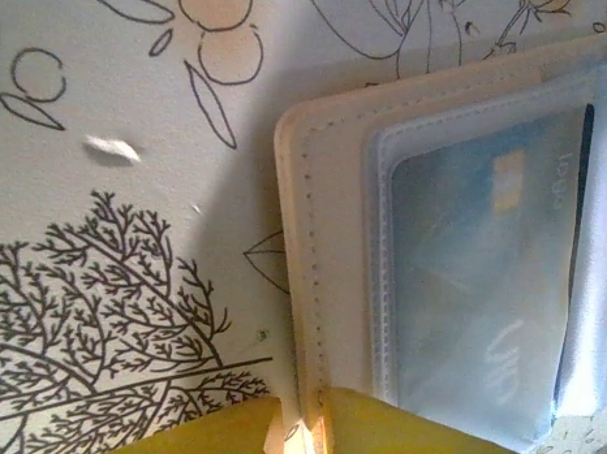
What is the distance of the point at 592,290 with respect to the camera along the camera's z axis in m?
0.128

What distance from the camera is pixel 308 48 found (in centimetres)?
7.6

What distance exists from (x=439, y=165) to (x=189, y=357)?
5.3cm

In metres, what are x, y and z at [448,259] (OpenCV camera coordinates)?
(0.027, 0.006, 0.095)

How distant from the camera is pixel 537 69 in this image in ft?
0.331

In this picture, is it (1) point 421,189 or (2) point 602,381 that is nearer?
(1) point 421,189

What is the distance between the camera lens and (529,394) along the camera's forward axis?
12.5cm

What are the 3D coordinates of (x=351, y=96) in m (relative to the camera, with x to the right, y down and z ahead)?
(0.007, -0.020, 0.078)

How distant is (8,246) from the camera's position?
61mm

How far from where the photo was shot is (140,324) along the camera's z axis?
73mm

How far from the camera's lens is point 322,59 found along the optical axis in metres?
0.077

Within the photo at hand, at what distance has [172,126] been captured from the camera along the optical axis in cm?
6.8

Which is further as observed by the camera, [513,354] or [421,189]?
[513,354]

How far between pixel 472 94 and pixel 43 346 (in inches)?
3.16

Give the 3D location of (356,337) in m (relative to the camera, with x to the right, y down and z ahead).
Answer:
(0.009, 0.019, 0.088)

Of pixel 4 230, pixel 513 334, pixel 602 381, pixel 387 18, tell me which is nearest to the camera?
pixel 4 230

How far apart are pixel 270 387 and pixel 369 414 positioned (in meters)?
0.019

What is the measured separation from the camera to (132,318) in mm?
72

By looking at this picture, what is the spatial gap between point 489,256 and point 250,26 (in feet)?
0.208

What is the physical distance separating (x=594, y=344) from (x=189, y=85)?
4.91 inches

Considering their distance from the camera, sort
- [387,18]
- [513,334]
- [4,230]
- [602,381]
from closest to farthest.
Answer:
[4,230], [387,18], [513,334], [602,381]

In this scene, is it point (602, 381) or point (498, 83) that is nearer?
point (498, 83)
